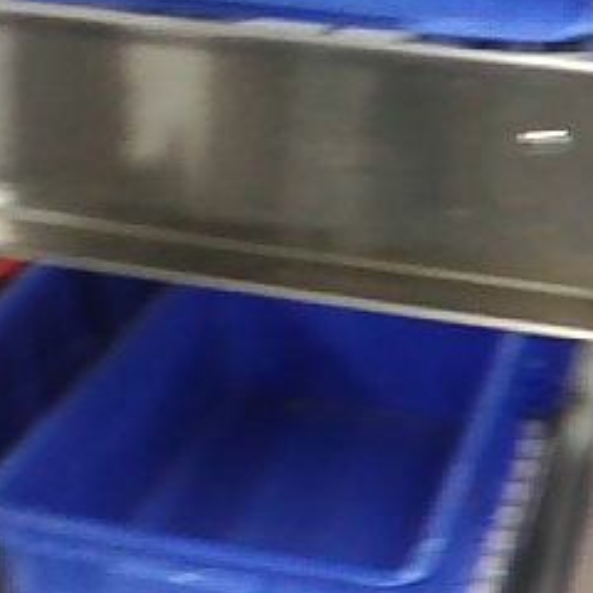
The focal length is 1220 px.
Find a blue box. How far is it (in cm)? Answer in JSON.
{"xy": [297, 492], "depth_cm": 110.7}
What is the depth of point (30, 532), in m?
0.849
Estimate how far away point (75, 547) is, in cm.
85.1
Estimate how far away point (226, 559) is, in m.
0.813
